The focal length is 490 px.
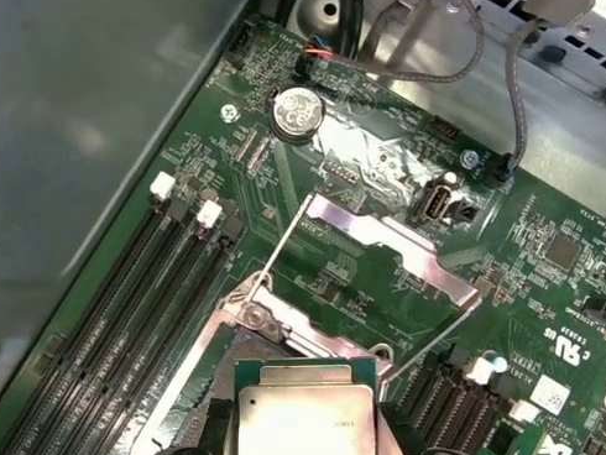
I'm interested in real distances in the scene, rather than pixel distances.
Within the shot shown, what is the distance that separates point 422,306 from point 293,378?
72mm

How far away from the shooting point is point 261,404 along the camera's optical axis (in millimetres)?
146

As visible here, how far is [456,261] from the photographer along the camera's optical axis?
0.663ft

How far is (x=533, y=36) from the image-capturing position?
8.77 inches

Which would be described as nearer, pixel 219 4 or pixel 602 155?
pixel 219 4

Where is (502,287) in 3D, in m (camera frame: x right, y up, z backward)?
(0.081, -0.024, -0.203)

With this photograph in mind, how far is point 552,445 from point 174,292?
0.161m

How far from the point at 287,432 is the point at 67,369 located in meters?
0.095

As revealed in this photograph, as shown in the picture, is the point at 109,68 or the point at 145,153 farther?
the point at 145,153

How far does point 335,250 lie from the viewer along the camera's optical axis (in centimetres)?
19.8

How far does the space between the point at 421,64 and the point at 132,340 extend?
0.560ft

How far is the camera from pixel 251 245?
0.196 m

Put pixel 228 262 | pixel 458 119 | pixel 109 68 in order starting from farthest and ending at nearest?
pixel 458 119, pixel 228 262, pixel 109 68

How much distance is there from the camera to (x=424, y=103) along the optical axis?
22.0cm

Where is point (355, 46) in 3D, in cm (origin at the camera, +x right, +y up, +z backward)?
(2.3, 8.1, -21.9)

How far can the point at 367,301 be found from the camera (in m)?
0.198

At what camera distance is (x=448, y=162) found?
0.205 metres

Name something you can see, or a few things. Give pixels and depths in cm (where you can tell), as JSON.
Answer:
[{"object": "cpu cover", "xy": [377, 229], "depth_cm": 14.7}, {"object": "thin wire lever", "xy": [281, 239]}]
